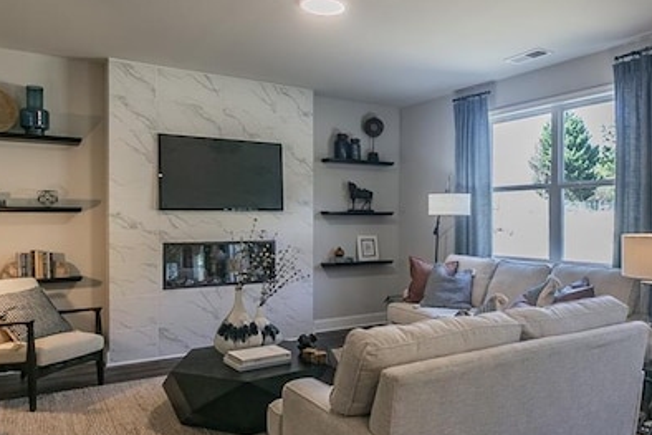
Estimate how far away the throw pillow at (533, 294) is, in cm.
403.1
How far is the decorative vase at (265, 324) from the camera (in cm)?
376.6
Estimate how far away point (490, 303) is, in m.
3.637
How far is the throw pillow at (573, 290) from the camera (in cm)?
380.2
